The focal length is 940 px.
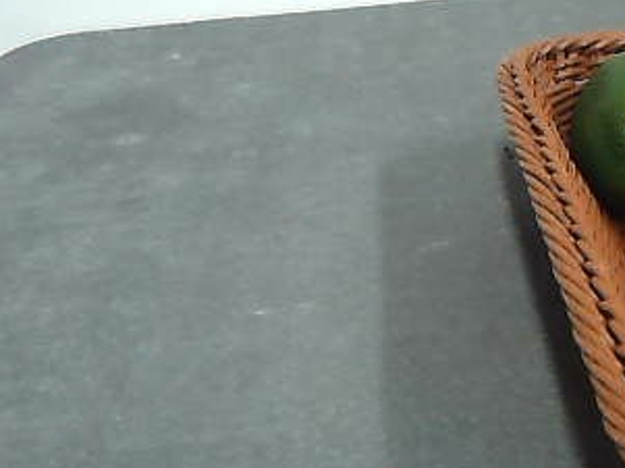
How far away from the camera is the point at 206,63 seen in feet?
2.138

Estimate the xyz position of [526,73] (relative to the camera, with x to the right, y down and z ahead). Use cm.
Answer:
(9.0, -6.8, 39.5)

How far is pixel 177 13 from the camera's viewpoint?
2.382ft

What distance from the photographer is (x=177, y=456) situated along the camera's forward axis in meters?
0.312

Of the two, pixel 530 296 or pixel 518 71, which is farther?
pixel 518 71

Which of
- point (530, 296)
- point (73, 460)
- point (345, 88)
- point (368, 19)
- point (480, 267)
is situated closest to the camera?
point (73, 460)

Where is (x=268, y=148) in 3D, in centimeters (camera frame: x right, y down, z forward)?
(-2.3, -4.5, 51.5)

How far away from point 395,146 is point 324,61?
0.150 meters

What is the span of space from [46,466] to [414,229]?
182mm

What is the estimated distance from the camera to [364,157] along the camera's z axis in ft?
1.605

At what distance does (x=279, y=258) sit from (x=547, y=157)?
0.438ft

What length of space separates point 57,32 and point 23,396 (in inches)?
17.49

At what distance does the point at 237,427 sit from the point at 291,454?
25 mm

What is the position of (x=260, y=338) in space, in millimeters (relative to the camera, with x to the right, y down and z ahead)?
(-20, 40, 362)

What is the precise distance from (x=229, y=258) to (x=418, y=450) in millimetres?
152

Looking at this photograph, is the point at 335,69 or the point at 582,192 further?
the point at 335,69

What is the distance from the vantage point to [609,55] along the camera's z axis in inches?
16.31

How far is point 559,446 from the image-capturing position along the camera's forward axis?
28.7cm

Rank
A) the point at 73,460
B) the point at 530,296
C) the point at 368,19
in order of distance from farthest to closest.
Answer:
the point at 368,19, the point at 530,296, the point at 73,460

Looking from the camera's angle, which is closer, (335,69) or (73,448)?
(73,448)

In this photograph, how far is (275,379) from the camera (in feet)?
1.111

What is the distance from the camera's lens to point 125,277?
1.362 feet

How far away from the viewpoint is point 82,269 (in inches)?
16.83
